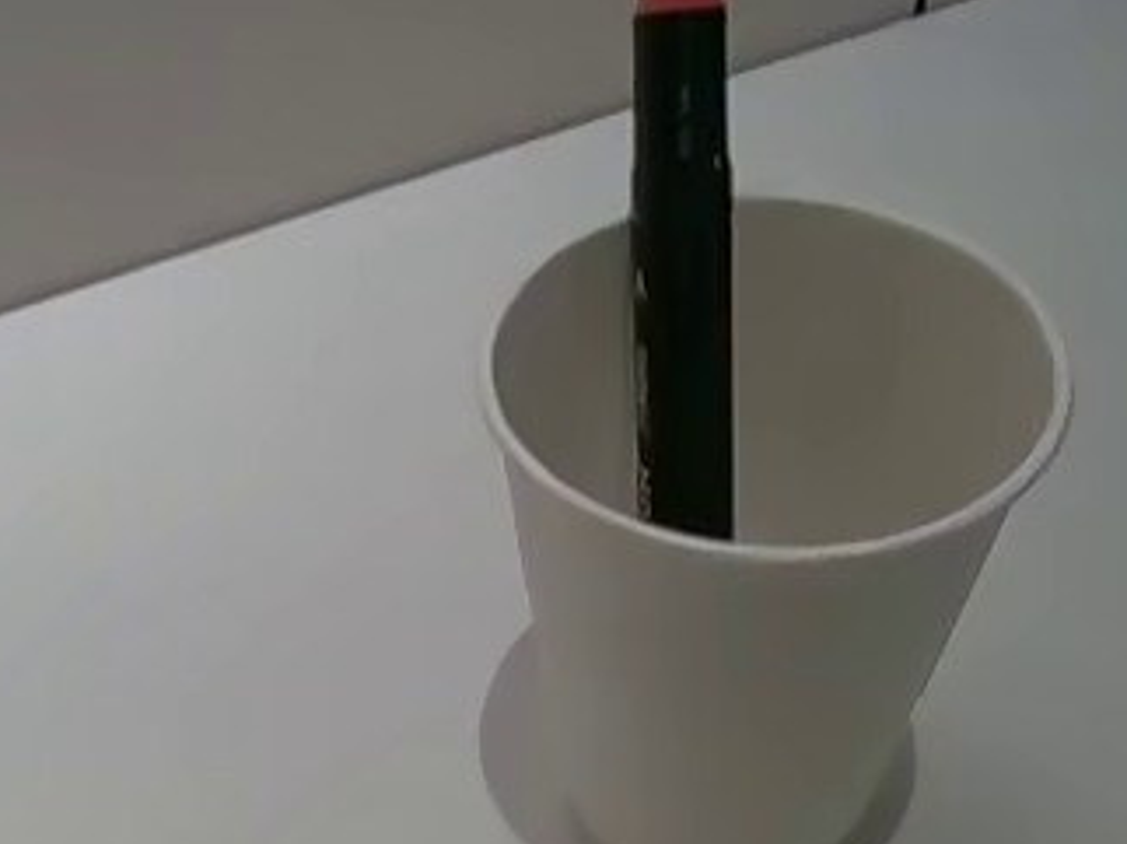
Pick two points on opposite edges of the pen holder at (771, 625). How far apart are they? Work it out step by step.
Actual size ≈ 12.0 cm
Edge pixels: (562, 789), (872, 212)
Size in the image = √((872 − 562)² + (789 − 212)²) = 655 px
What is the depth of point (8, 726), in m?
0.313
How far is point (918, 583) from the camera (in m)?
0.193
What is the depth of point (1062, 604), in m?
0.320
